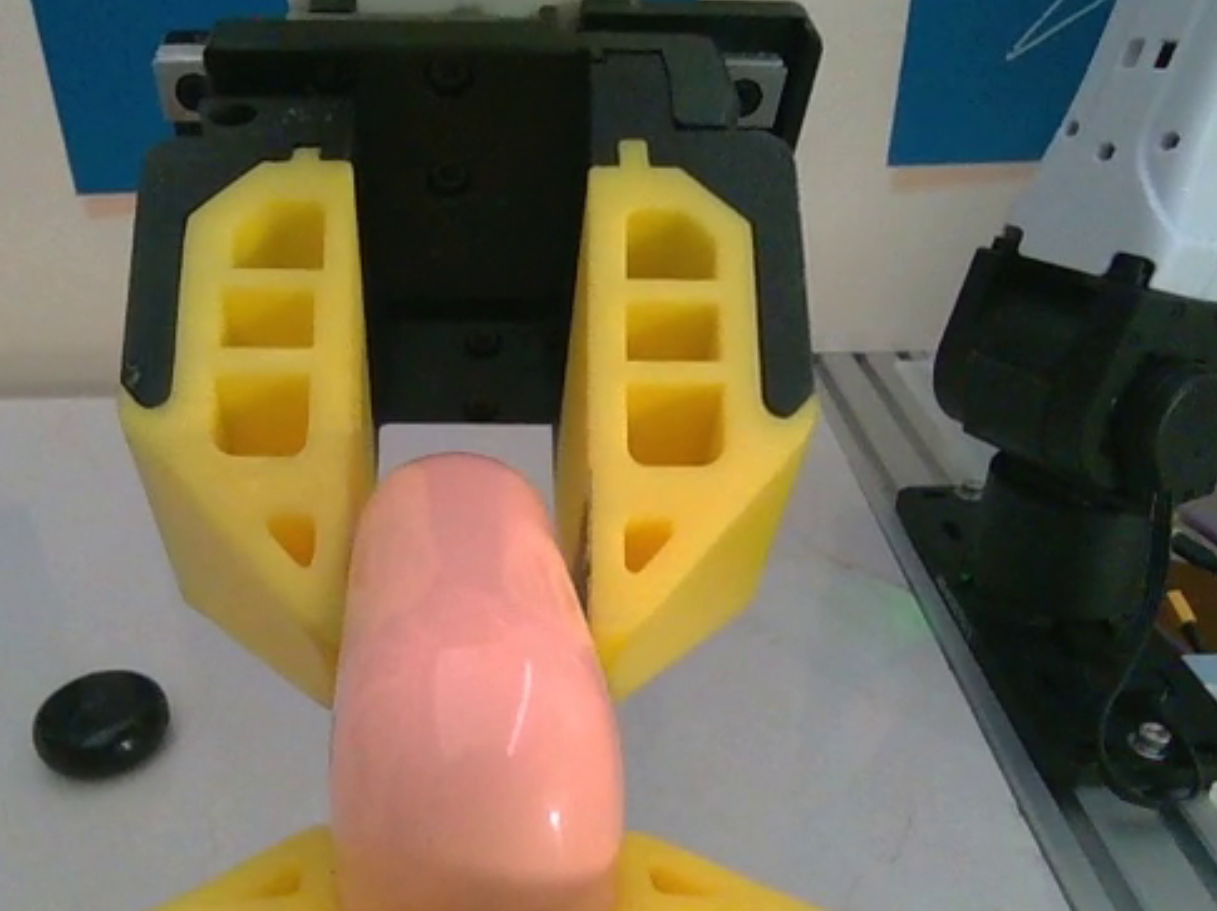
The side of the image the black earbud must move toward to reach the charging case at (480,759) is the right.
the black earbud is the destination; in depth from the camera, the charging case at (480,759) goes farther
